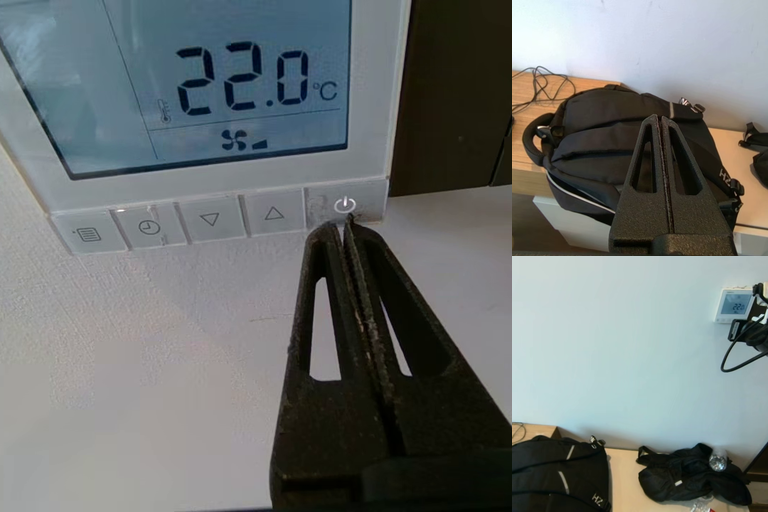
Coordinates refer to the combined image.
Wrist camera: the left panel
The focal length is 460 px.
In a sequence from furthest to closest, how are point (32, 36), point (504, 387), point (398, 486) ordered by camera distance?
point (504, 387)
point (32, 36)
point (398, 486)

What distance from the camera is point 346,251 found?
4.50 inches

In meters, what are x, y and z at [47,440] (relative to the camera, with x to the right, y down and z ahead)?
(-0.101, 0.090, 0.228)

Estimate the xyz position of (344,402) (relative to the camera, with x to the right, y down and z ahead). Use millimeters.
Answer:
(15, 25, 77)

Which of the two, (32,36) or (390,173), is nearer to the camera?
(32,36)

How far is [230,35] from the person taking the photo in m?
0.086

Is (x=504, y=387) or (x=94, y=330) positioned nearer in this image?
(x=94, y=330)

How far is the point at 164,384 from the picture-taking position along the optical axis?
0.664ft

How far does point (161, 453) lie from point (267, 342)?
0.354ft

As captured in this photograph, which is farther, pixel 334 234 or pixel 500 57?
pixel 334 234

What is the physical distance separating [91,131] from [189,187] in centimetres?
2.4

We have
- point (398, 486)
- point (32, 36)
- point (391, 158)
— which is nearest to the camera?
point (398, 486)

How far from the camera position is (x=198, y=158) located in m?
0.103

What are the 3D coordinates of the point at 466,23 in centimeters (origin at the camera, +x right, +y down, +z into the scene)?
(4.3, -4.7, 9.0)

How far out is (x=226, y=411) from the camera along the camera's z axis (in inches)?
8.67

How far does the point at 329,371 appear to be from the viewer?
0.198 m

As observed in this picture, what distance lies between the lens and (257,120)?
9.7 cm

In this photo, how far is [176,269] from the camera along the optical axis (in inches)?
6.15

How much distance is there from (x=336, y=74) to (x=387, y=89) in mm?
12

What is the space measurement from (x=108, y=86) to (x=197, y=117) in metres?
0.018

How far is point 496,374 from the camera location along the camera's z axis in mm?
212

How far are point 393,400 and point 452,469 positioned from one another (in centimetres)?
1.5
